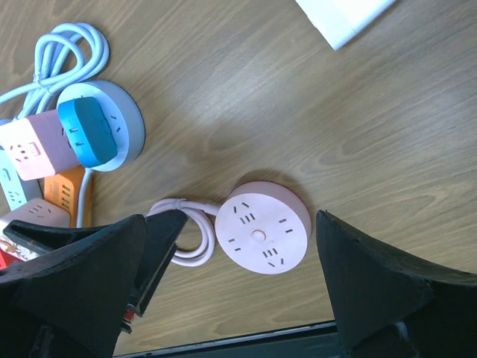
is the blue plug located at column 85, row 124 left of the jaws Yes
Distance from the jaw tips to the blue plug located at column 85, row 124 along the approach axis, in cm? Roughly 13.2 centimetres
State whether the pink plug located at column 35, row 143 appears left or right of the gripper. Left
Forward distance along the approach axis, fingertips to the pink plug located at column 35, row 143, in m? Roughly 0.126 metres
